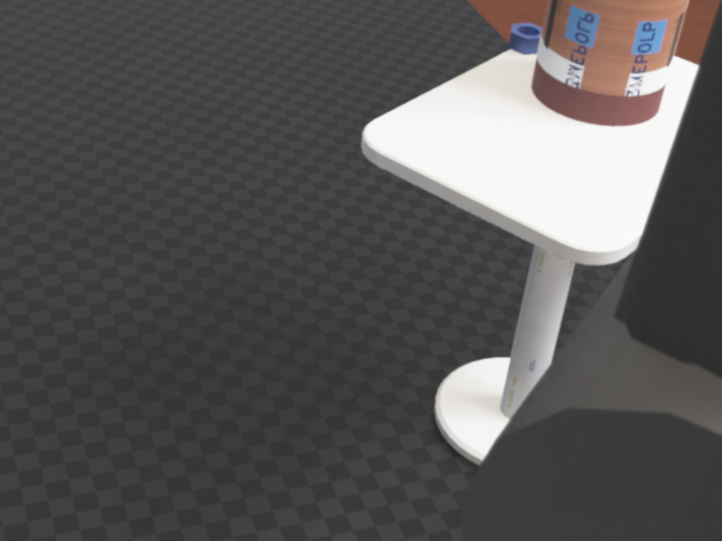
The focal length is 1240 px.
[INFO] closest between pixel (583,150) and pixel (485,459): pixel (485,459)
[INFO] depth to the nut at pixel (524,39) (metres): 0.577
[INFO] pixel (365,313) distance from viewpoint (metres): 0.700
[INFO] farther one between pixel (431,102) and pixel (506,413): pixel (506,413)
[INFO] Euclidean distance pixel (506,413) to pixel (583,150) (metres): 0.168
[INFO] pixel (639,193) depth (metres): 0.489
[INFO] pixel (596,233) distance from lens (metres): 0.462
